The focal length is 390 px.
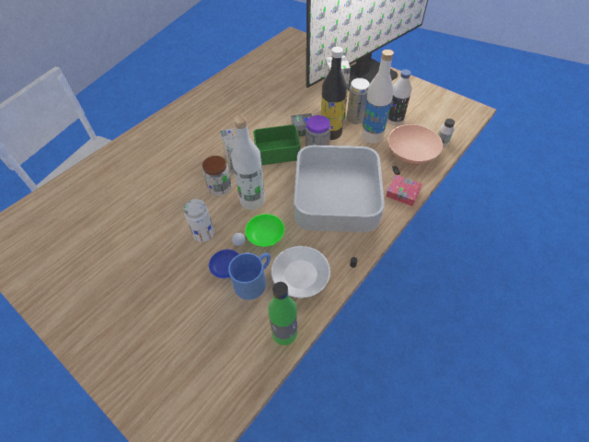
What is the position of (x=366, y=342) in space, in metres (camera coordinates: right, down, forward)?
(0.335, 0.561, 1.827)

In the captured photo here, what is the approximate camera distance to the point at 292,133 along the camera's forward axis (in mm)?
1316

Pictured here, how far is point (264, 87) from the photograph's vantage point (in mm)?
1512

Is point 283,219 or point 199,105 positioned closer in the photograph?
point 283,219

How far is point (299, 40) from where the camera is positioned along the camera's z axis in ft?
5.592

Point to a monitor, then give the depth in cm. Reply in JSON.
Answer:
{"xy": [356, 32], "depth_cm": 133.1}

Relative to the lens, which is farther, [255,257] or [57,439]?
[57,439]

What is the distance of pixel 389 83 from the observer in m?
1.156

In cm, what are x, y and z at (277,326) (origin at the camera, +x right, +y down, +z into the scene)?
(-3.6, 22.1, 82.9)

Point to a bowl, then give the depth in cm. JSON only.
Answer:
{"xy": [222, 262], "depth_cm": 104.8}

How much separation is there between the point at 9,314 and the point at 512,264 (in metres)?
2.546

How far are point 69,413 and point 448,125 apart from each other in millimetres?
1864

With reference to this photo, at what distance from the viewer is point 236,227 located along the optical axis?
1120 millimetres

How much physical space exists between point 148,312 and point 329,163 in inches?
27.10

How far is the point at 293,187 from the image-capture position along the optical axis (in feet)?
3.961

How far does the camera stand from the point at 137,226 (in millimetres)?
1128

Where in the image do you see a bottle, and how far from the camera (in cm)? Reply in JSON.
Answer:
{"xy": [446, 132], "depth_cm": 125.2}

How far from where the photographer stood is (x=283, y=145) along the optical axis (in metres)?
1.315

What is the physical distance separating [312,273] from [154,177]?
23.66 inches

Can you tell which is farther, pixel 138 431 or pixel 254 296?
pixel 254 296
